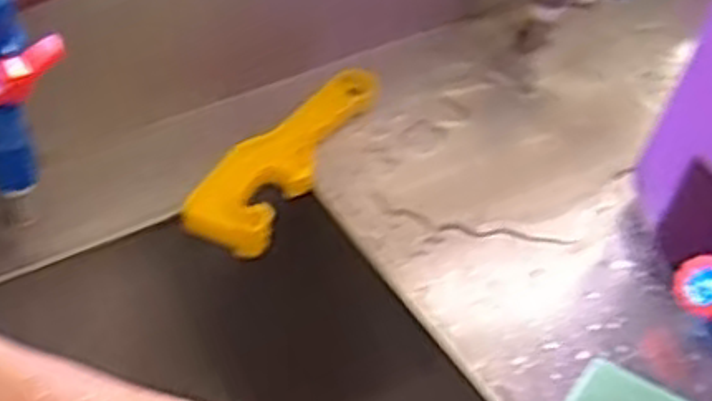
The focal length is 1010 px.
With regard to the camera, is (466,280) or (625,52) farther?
(625,52)

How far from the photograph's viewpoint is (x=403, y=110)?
2.679 feet

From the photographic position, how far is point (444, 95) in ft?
2.724

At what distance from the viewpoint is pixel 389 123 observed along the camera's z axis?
797 mm

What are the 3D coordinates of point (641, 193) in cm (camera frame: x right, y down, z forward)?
(19.8, -0.5, 74.4)

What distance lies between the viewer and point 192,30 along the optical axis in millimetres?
951

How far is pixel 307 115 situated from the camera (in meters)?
0.756

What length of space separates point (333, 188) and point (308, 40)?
10.14 inches

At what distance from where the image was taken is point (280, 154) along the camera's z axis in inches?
28.02

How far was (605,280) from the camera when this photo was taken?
0.715 meters

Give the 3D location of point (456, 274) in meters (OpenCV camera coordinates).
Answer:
(0.067, 0.050, 0.701)

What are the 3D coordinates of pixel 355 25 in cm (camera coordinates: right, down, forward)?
(-0.2, -15.8, 92.9)

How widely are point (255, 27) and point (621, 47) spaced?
12.70 inches

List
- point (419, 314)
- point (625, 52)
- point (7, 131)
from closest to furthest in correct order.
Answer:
point (7, 131) < point (419, 314) < point (625, 52)

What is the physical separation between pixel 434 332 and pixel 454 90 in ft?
0.802

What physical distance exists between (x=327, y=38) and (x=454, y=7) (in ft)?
0.397

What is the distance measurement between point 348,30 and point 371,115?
0.156 meters

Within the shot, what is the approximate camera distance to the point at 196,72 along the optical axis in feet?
3.154

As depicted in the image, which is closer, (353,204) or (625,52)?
(353,204)

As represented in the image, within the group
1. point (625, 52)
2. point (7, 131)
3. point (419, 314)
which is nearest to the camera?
point (7, 131)

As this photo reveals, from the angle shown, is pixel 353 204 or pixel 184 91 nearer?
pixel 353 204

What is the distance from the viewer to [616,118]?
944 millimetres

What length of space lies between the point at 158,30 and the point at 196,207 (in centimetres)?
32.7
